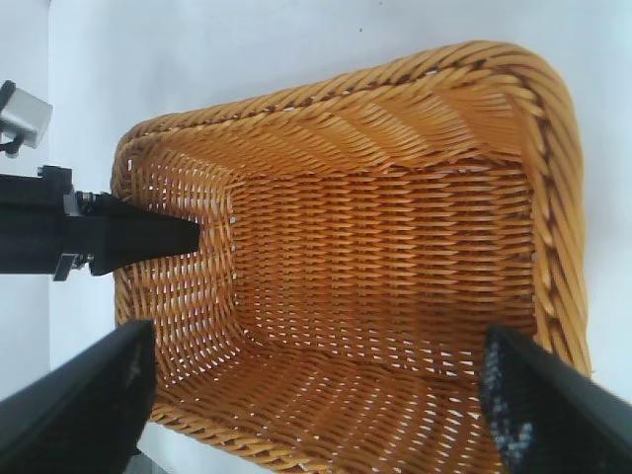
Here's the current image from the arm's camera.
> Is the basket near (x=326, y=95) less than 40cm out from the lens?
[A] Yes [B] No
A
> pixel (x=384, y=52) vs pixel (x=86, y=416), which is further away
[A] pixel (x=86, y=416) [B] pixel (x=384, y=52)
B
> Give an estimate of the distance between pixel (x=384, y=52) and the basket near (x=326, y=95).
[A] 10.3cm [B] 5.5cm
A
